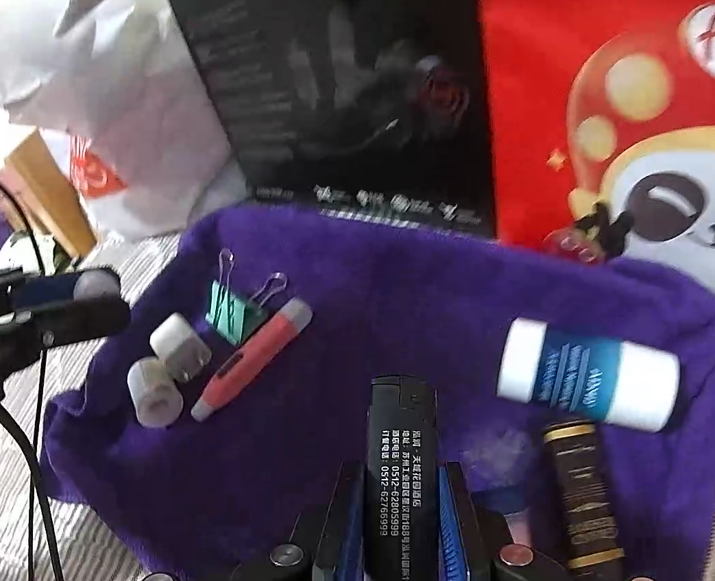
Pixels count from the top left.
The distance between the lens and the point at (563,131) is 163 mm.
Out of the point at (114,507) and the point at (125,73), the one further from the camera is the point at (125,73).
A straight line from the point at (563,131) to the point at (582,473) would be 147 mm long.
From the lens, the point at (282,476) is about 184 mm away.
Straight-line distance, the point at (530,488) to the point at (329,9): 254 mm.
